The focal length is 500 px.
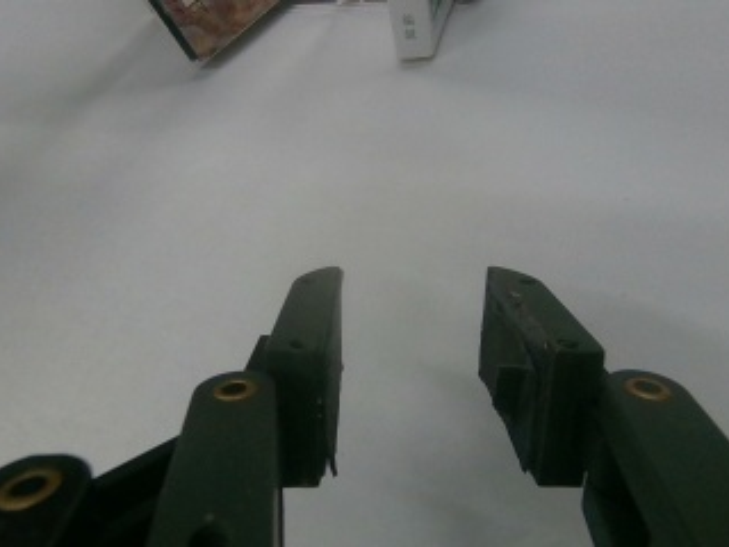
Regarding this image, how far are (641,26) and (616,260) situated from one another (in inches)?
4.44

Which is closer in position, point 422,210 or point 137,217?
point 422,210

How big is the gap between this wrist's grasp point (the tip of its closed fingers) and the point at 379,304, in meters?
0.042

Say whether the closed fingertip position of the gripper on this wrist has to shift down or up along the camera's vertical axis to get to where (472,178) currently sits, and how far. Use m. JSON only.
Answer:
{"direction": "up", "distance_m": 0.040}

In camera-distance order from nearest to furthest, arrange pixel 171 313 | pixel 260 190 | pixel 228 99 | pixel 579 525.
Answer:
pixel 579 525 < pixel 171 313 < pixel 260 190 < pixel 228 99

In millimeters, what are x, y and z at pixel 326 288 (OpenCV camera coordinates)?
(-7, 3, 96)

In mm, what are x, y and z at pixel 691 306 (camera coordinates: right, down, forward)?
(84, 8, 125)

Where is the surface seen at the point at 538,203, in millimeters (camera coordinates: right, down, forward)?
(56, -22, 157)

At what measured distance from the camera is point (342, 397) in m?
0.140

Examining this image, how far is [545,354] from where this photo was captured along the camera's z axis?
0.238 ft

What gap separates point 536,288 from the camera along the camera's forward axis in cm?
9.1

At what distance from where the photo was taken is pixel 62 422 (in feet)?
0.536

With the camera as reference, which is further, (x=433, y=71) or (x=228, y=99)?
(x=228, y=99)

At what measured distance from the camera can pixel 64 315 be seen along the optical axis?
0.193 m

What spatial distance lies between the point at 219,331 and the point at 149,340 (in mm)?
28

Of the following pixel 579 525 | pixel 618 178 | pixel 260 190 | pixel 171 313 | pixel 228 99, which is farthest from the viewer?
pixel 228 99

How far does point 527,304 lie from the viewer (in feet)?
0.278

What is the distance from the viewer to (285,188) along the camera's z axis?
0.647 feet

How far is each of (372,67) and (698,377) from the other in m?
0.180

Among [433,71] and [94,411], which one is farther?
[433,71]

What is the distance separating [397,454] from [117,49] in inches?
12.95

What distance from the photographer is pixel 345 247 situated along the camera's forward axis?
17.1 centimetres

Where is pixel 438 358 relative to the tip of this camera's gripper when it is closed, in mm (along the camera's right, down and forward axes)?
(11, 17, 26)

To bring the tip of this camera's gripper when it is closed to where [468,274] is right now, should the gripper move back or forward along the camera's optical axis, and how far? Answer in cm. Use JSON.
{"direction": "forward", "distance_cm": 3.8}

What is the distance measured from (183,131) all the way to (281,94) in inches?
2.05

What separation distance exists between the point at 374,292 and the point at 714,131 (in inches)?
4.65

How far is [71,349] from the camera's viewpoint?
0.182 metres
